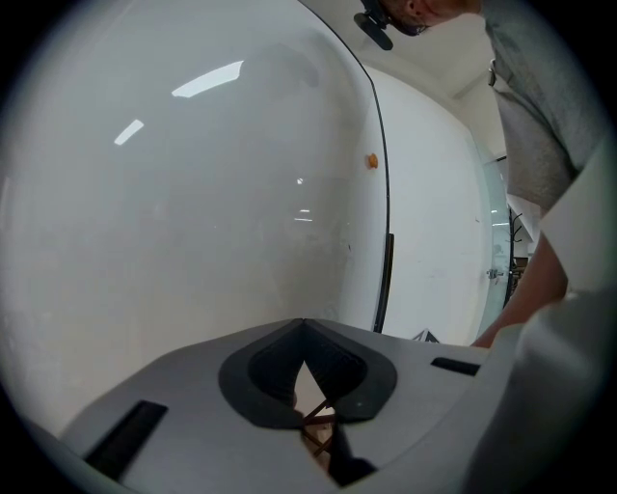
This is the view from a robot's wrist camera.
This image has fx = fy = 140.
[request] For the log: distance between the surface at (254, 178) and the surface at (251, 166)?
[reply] About 1.0 cm.
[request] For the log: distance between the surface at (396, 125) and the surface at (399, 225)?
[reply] About 61.0 cm.
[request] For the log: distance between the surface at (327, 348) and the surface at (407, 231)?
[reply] About 73.6 cm.
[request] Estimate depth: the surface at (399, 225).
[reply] About 61.6 cm.
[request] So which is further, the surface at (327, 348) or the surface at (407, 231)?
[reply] The surface at (407, 231).
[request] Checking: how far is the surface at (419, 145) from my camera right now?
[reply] About 64.3 cm.
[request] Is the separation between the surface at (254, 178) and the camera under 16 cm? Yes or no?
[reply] Yes.
